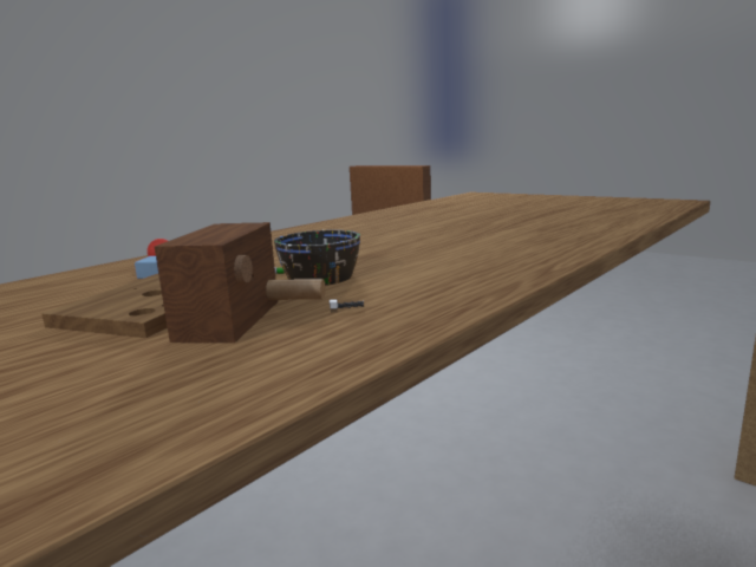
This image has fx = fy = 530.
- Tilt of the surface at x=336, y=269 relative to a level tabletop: 71°
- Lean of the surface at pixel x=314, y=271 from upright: 18°
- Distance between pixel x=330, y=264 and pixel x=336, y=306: 0.11 m
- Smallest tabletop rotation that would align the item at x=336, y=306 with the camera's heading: 84°
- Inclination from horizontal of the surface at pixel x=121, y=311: 0°
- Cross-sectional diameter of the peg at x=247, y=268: 0.03 m
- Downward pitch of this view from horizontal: 15°
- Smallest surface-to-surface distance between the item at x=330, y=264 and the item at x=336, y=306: 0.10 m
